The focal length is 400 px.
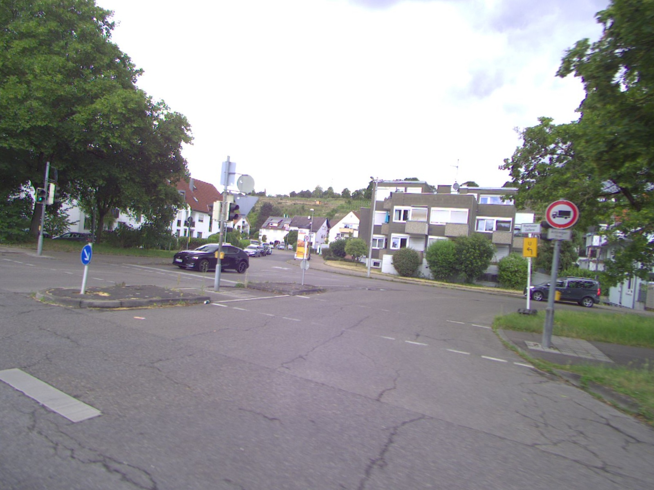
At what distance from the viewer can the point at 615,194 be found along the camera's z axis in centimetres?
1728

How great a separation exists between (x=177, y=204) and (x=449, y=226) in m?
24.6

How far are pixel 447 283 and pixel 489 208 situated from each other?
12.3m

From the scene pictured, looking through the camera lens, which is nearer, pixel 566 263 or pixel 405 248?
pixel 566 263

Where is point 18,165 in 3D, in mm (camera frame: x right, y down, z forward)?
(-13663, -3362, 17138)

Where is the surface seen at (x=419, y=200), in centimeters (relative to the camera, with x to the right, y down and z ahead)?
(926, -429, 4141)

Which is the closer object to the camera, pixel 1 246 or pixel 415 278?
pixel 1 246

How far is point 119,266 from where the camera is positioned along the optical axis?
17.6 meters

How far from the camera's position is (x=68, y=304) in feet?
24.2

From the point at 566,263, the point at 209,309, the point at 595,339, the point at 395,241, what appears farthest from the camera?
the point at 395,241

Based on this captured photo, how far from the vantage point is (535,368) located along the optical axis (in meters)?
7.10

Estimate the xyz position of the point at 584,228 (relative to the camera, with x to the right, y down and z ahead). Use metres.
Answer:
(12.34, -0.76, 20.21)

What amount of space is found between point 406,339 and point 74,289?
7.27 meters

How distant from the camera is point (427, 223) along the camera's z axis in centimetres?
4079

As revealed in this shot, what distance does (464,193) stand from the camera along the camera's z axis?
1864 inches

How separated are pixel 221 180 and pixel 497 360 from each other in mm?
9224

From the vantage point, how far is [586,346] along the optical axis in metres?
9.59

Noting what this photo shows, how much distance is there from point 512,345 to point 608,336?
399 cm

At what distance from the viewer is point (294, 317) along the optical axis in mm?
9243

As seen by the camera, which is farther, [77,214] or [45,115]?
[77,214]

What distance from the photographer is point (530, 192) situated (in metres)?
19.0

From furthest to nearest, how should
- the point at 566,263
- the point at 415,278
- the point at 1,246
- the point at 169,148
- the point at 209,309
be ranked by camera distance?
the point at 415,278, the point at 566,263, the point at 169,148, the point at 1,246, the point at 209,309

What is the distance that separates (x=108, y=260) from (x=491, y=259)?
29.3 m
